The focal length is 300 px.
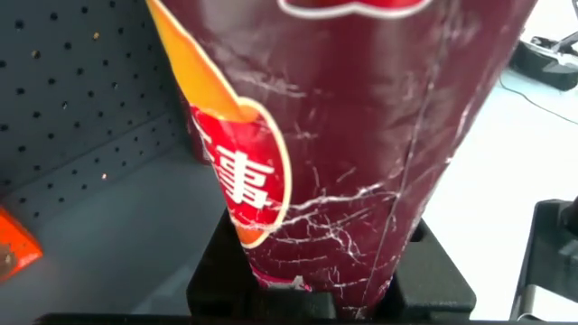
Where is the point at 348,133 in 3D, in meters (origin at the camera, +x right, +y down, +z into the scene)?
(0.008, -0.005, 0.042)

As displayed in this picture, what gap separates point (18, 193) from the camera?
28.2cm

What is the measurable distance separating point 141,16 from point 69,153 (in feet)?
0.522

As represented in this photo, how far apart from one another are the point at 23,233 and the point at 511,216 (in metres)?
0.557

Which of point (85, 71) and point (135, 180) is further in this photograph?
point (135, 180)

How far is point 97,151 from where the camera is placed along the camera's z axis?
329mm

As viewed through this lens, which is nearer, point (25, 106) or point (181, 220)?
point (25, 106)

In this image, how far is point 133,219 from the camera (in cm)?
33.4

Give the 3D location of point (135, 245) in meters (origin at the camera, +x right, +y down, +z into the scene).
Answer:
(-0.167, 0.085, 0.315)

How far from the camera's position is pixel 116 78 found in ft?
1.012

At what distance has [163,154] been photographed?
0.404m

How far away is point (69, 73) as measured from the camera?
0.888 feet

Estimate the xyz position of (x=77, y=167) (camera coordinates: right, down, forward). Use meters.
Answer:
(-0.231, 0.002, 0.317)

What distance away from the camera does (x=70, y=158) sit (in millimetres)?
308

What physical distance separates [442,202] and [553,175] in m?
0.234

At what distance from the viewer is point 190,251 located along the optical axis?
318mm

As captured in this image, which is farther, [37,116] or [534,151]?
[534,151]

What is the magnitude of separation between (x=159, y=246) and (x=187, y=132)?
17.1 centimetres

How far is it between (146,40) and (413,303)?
349 millimetres

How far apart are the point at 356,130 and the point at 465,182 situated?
0.458 meters

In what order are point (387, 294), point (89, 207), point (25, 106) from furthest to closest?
point (89, 207), point (25, 106), point (387, 294)

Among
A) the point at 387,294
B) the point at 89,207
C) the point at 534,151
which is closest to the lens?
the point at 387,294

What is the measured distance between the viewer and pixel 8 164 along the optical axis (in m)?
0.265
